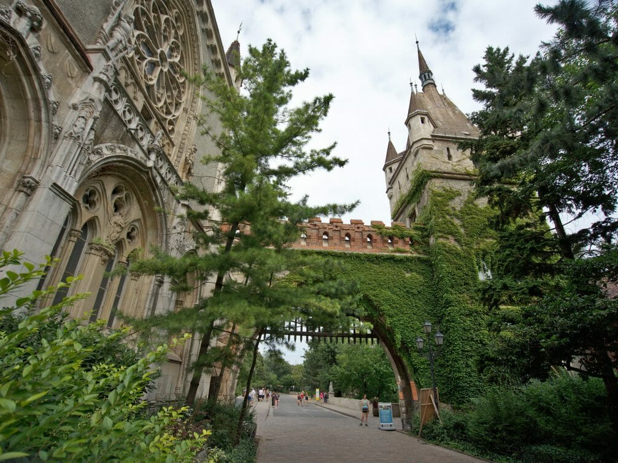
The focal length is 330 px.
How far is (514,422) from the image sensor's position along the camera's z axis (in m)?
8.63

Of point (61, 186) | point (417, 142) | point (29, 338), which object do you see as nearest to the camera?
point (29, 338)

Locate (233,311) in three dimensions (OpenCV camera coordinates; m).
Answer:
(-1.27, 1.35, 5.52)

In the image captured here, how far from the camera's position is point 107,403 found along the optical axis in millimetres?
1670

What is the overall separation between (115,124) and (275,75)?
410 centimetres

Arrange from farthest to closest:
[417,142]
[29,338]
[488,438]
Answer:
[417,142], [488,438], [29,338]

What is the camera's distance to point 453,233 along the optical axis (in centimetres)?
1627

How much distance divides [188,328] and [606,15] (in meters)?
10.3

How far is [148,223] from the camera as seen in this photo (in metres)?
9.90

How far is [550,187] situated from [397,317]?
8.44 metres

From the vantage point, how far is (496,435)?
29.1ft

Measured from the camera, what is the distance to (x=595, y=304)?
600 centimetres

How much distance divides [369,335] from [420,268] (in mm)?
4232

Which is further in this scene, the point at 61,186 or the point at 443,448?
the point at 443,448

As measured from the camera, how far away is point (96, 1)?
7.98m

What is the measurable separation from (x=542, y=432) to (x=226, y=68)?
749 inches

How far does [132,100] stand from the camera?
28.8 ft

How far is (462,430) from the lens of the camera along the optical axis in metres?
10.5

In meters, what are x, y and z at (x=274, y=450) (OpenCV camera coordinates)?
(-0.97, 6.18, 9.28)

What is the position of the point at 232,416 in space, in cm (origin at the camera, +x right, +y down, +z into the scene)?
(-199, 480, 856)

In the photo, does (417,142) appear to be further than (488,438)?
Yes

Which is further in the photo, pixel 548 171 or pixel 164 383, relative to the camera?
pixel 164 383

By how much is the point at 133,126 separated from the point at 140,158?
33.4 inches
